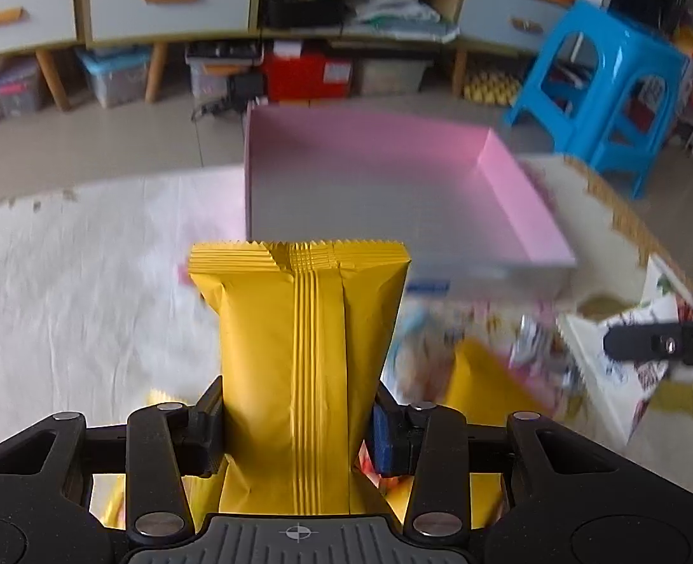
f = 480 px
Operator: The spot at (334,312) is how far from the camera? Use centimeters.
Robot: 12 centimeters
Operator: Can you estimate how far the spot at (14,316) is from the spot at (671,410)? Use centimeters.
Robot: 52 centimeters
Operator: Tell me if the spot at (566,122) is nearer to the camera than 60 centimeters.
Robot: no
